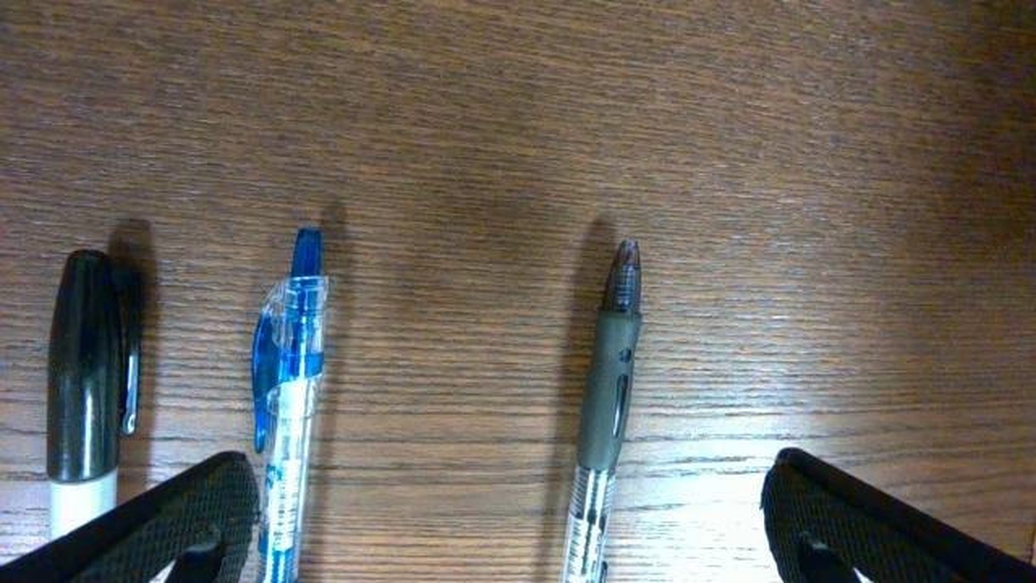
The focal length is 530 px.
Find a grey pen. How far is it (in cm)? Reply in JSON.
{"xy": [612, 373], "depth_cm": 12.6}
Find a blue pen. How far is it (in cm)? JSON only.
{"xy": [290, 404], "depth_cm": 11.9}
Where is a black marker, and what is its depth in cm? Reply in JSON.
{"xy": [81, 373], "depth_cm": 11.0}
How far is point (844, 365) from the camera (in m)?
0.144
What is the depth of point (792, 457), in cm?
8.8
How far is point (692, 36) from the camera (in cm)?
12.4
